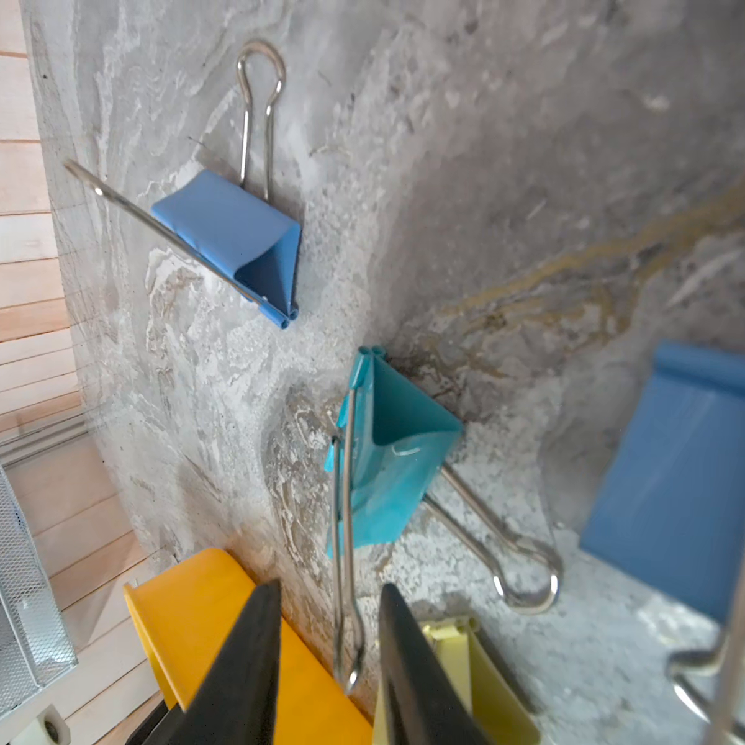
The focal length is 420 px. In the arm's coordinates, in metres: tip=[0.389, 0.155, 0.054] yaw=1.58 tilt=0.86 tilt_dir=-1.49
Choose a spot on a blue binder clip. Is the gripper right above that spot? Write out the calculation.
Blue binder clip: at (222, 226)
Going straight down, the gripper lands at: (440, 508)
Gap right in the picture ≈ -0.075 m
Gap up in the picture ≈ 0.063 m
Picture right, in the arm's axes = (cos(yaw), sin(yaw)) = (cos(1.58), sin(1.58)) = (-0.009, 1.000)
Picture up, in the arm's axes = (-sin(yaw), cos(yaw)) = (-1.000, -0.009)
Move = gap right × picture right + gap up × picture up = -0.075 × (-0.009, 1.000) + 0.063 × (-1.000, -0.009) = (-0.062, -0.076) m
New position = tip + move = (0.389, 0.155) + (-0.062, -0.076) = (0.327, 0.079) m
Distance to move = √((-0.062)² + (-0.076)²) = 0.098 m
Lined up (within 0.02 m)? 0.098 ≥ 0.02, so no
